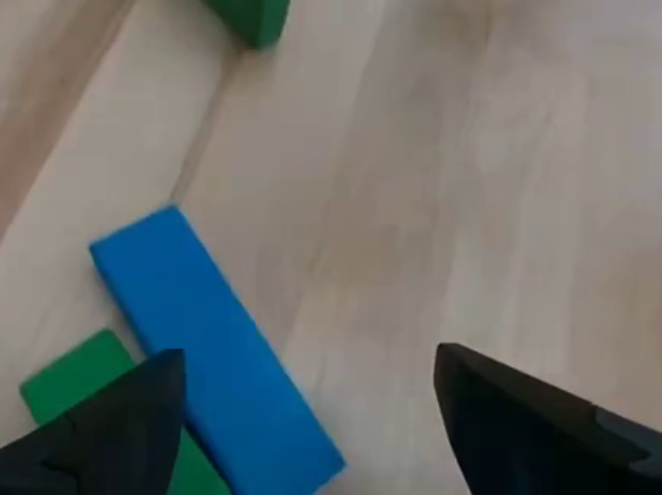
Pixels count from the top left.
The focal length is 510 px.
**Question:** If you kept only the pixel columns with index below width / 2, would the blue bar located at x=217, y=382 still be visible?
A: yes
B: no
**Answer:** A

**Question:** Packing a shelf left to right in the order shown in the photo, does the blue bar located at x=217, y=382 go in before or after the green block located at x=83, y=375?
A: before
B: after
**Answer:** B

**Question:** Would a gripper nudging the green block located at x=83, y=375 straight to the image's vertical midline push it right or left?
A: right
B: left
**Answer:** A

